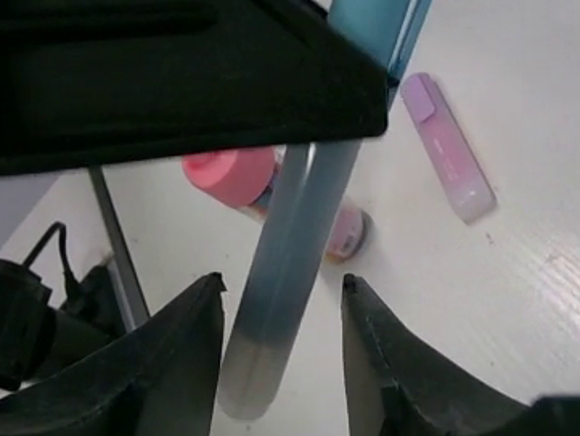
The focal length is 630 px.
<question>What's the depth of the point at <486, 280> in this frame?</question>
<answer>roughly 34.0 cm</answer>
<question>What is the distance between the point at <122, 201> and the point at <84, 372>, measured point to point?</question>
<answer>roughly 57.6 cm</answer>
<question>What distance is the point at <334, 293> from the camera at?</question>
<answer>roughly 40.8 cm</answer>
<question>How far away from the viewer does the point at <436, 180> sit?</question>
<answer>roughly 39.1 cm</answer>
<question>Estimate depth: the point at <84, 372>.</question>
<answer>roughly 8.9 cm</answer>
